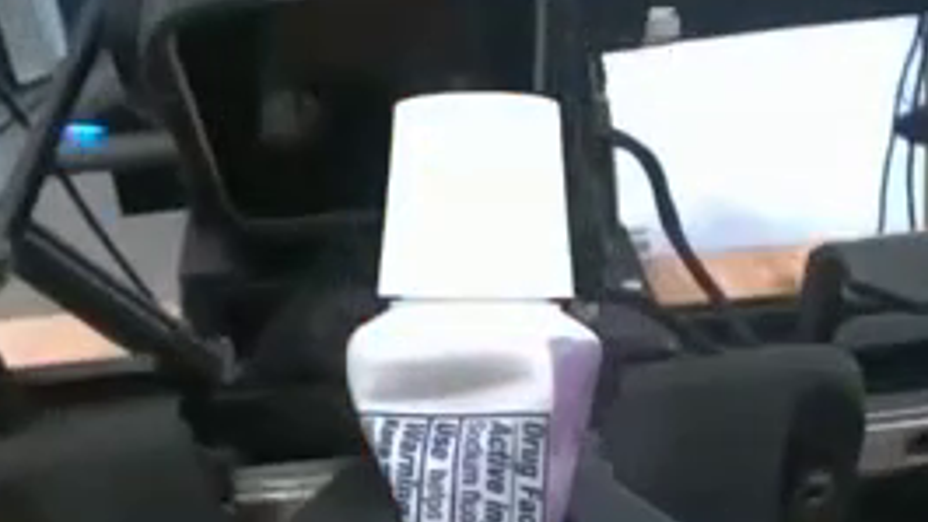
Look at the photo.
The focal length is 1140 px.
Estimate how far from the lens the cap at (478,166) is. Answer in cm. Approximately 9.7cm.
I'd like to know the width of the cap at (478,166). Answer in cm. Approximately 1.5cm.
